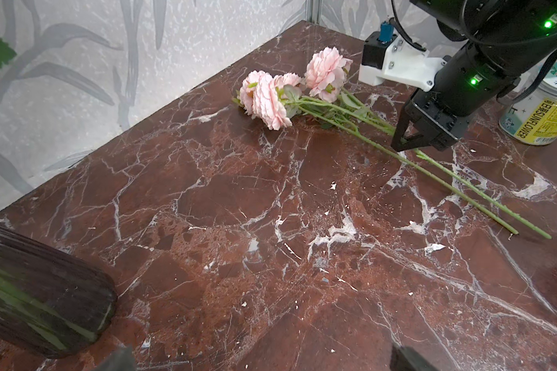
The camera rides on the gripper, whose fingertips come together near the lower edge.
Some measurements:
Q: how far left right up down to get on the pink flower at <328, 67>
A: 103 millimetres to the right, 94 millimetres up
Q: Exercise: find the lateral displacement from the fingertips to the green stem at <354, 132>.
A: 162 millimetres to the right
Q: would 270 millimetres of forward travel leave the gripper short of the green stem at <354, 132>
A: yes
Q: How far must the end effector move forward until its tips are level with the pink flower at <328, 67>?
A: roughly 405 millimetres
